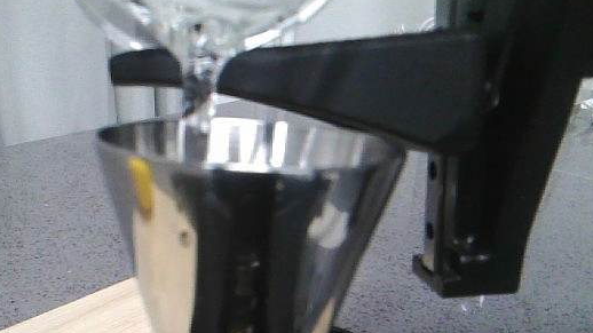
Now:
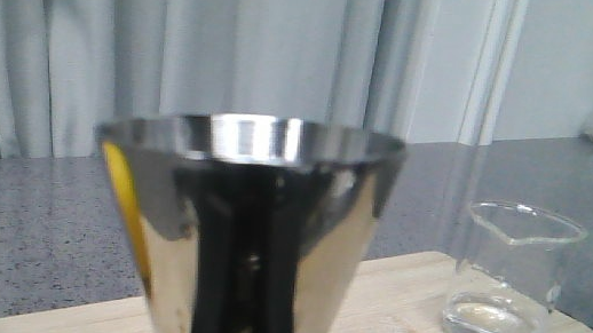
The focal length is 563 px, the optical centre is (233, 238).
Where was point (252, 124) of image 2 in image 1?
moved
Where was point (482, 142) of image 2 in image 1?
hidden
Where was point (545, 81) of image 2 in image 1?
[333, 26]
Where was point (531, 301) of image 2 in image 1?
out of view
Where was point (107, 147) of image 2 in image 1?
moved
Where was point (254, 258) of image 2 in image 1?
moved
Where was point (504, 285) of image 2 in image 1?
hidden
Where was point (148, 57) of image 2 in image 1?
out of view
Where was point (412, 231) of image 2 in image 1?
hidden
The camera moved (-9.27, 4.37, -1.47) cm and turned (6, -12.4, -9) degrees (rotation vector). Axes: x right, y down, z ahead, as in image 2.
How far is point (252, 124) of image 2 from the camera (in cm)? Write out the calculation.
Same point in image 1: it moved, so can't triangulate
Estimated depth ≈ 11.2 cm
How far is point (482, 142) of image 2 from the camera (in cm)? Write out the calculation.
Same point in image 1: hidden, so can't triangulate
Estimated depth ≈ 88.1 cm
